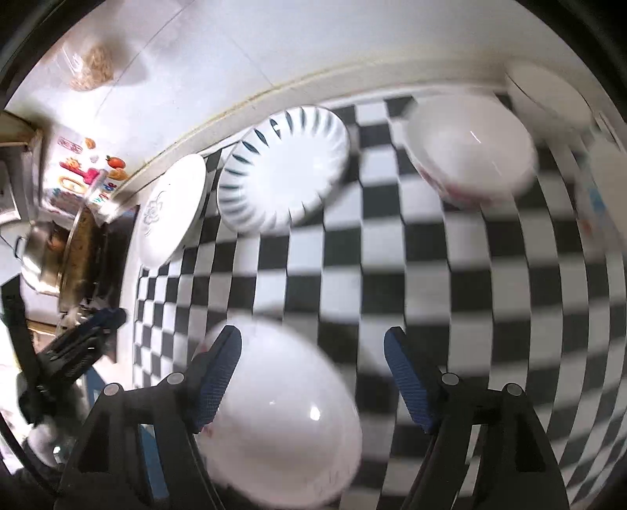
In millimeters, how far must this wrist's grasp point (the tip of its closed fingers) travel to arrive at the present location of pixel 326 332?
92

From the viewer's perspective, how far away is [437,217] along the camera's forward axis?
0.641 feet

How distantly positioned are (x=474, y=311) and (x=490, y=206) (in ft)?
0.32

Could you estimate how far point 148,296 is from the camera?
36.9 centimetres

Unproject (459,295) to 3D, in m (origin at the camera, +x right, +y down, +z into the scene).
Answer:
(0.122, 0.026, 0.173)

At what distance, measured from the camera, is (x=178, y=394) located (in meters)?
0.06

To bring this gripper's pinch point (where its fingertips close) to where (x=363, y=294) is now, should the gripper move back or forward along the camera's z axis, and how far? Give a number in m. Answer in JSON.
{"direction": "forward", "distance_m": 0.082}

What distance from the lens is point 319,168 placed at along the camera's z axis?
25.4 cm

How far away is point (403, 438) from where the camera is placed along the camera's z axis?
16.1 centimetres

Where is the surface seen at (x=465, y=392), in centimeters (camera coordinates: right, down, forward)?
(5.1, 4.2, 6.0)

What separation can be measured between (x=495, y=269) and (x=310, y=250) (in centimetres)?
17.9

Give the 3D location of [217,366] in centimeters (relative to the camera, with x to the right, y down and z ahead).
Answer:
(-3.6, 3.8, 8.0)

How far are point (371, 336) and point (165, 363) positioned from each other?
32.3 centimetres

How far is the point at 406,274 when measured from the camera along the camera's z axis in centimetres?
19.8

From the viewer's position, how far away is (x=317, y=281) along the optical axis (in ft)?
0.77

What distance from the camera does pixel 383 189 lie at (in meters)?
0.22

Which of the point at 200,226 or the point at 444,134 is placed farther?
the point at 200,226

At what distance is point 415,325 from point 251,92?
1.149 feet

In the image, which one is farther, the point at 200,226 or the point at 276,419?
the point at 200,226

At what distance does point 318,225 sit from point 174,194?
0.29m

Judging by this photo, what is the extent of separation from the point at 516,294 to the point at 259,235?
27.6cm

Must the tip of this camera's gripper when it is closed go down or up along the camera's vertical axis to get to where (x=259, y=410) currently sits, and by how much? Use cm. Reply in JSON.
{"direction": "down", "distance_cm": 11.8}

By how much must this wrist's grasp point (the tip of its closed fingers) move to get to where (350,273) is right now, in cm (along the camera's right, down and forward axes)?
(3.4, -2.9, 9.1)

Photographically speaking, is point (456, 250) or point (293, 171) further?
point (293, 171)

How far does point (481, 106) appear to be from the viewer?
170mm
